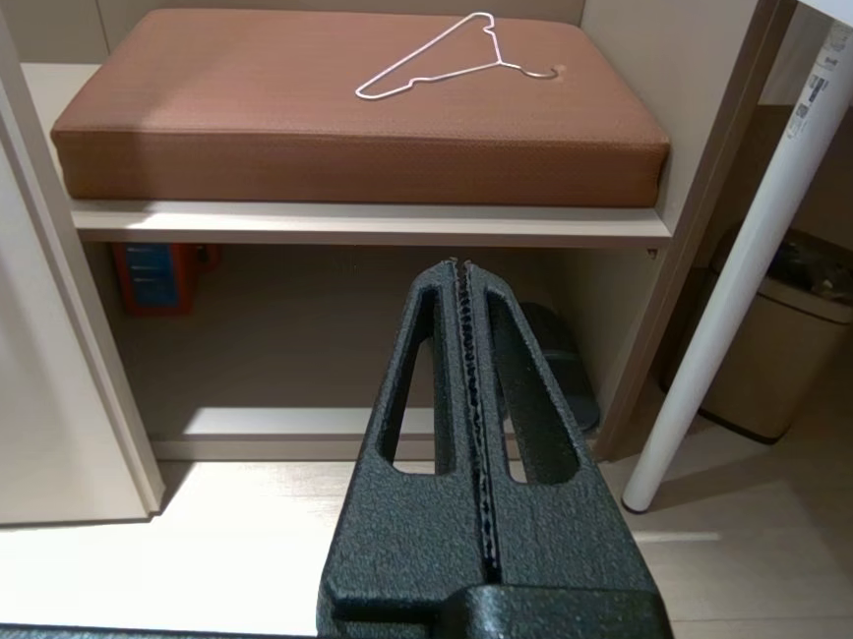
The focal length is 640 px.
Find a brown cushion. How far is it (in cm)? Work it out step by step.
Location: (354, 120)
Edge pixels: (69, 103), (649, 112)
Size in the image = sqrt((649 - 69)**2 + (112 - 103)**2) = 580 px
Actual size ~ 67.1 cm
Distance = focal length * actual size / size in the image = 640 * 67.1 / 580 = 74.0 cm
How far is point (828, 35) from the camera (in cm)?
51.2
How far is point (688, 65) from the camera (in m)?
0.674
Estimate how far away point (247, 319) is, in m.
1.108
